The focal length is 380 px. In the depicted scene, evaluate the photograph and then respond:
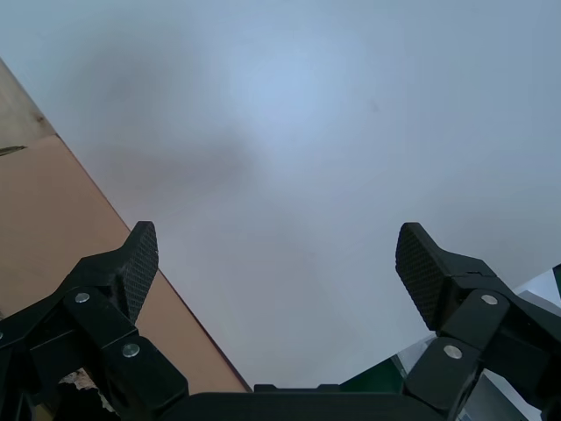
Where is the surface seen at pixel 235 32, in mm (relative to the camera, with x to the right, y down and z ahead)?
(-36, -141, 301)

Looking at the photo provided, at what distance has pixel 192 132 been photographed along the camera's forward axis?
32.4cm

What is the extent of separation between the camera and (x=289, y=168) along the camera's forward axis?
0.36m

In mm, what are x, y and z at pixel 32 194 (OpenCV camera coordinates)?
(-165, -11, 242)

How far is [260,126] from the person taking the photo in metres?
0.34

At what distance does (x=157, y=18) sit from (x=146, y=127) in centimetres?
8.4

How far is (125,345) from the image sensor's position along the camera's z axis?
84mm

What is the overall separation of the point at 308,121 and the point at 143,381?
0.30 meters

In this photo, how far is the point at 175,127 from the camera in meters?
0.32

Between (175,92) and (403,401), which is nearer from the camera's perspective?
(403,401)

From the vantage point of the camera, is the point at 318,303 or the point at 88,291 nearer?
the point at 88,291

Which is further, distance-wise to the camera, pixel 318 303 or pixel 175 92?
pixel 318 303

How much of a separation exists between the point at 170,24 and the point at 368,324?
38.1 cm

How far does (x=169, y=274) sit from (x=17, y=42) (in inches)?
9.11

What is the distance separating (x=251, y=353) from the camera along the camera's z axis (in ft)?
1.45

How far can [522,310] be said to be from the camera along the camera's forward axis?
107 mm

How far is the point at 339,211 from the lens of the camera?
1.283 ft

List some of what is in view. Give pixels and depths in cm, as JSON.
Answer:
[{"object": "table", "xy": [321, 132], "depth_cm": 35.1}, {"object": "carton wall", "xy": [23, 218], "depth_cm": 22.0}]
